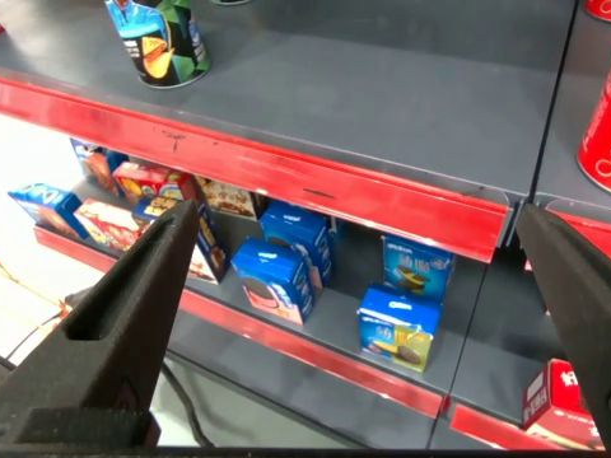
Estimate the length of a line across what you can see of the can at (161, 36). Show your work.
Actual size ≈ 6.1 cm
Edge pixels: (126, 49), (196, 25)
Size in the image = √((196 - 126)² + (49 - 25)²) = 74 px
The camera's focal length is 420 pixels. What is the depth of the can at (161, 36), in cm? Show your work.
Depth = focal length × actual size / size in the image = 420 × 6.1 / 74 = 34.6 cm
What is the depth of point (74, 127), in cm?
40.3
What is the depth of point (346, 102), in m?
0.329
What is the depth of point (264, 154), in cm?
31.5
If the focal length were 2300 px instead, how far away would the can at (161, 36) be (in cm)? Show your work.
Depth = focal length × actual size / size in the image = 2300 × 6.1 / 74 = 189.6 cm
